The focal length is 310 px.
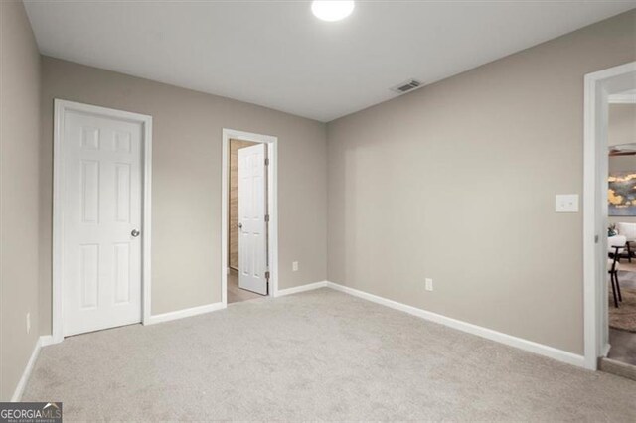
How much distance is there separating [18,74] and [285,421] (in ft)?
8.55

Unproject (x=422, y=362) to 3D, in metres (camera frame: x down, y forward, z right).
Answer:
(1.14, 2.31, 0.79)

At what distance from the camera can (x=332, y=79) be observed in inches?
124

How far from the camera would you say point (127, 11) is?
6.79ft

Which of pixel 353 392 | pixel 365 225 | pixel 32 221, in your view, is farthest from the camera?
pixel 365 225

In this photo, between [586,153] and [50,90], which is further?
[50,90]

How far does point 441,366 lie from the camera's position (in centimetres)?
225

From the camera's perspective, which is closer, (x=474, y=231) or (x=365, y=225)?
(x=474, y=231)

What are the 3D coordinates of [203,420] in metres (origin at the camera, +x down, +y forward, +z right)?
(1.15, 1.68, -0.63)

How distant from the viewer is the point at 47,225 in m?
2.59

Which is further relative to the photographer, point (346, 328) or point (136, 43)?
point (346, 328)

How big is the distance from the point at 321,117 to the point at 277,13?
2.36 m

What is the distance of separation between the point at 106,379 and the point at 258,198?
8.81 ft

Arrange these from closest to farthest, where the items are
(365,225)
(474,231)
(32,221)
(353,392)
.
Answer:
(353,392) → (32,221) → (474,231) → (365,225)

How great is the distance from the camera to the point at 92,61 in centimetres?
273

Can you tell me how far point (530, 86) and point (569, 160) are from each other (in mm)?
685

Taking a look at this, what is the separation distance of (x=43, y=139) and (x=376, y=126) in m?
3.35

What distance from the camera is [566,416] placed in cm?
171

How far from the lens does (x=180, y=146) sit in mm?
3322

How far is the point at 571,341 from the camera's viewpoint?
7.51 feet

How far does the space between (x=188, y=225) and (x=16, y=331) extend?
1.68 metres

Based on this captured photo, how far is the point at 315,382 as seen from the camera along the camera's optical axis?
2.04m

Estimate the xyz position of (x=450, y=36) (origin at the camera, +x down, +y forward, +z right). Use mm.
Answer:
(-1354, 2359, 1024)
